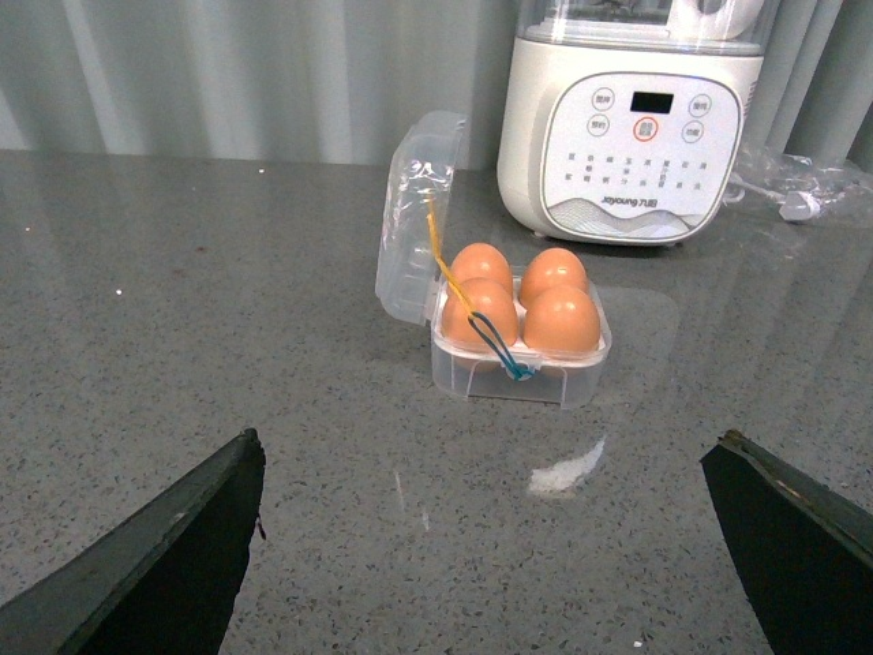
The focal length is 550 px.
Query: Looking at the image, does the box near (413, 292) sit to the right of the end effector? (Y/N)
Result: N
